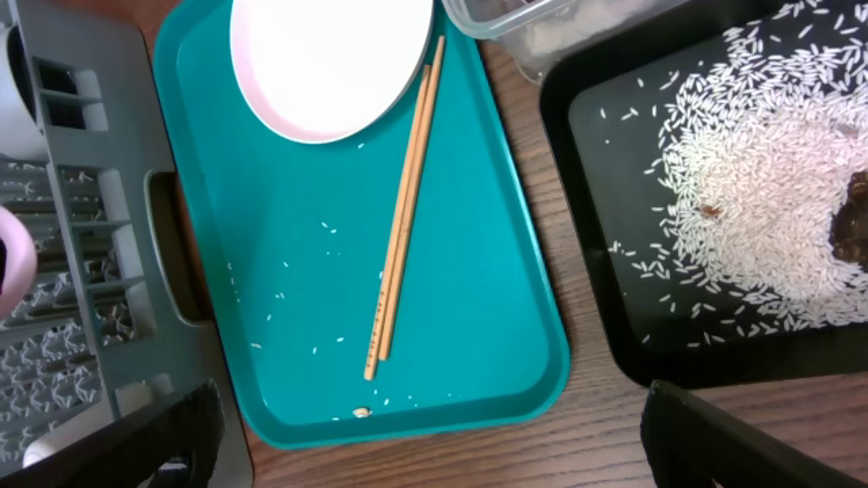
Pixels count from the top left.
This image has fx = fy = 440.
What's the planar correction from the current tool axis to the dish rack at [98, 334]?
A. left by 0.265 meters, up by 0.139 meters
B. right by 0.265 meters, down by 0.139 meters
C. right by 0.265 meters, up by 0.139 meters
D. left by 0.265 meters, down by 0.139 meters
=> D. left by 0.265 meters, down by 0.139 meters
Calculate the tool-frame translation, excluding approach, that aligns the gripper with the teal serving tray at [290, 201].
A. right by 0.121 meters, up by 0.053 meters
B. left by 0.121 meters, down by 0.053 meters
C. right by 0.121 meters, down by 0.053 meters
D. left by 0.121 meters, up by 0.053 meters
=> B. left by 0.121 meters, down by 0.053 meters
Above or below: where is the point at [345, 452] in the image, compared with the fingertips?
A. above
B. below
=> B. below
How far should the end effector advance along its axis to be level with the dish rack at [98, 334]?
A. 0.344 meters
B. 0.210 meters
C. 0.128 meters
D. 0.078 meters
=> B. 0.210 meters
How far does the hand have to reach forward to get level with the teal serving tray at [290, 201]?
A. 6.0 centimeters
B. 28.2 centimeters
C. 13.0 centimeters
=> B. 28.2 centimeters
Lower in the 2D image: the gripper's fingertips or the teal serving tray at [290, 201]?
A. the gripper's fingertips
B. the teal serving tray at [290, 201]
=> A. the gripper's fingertips
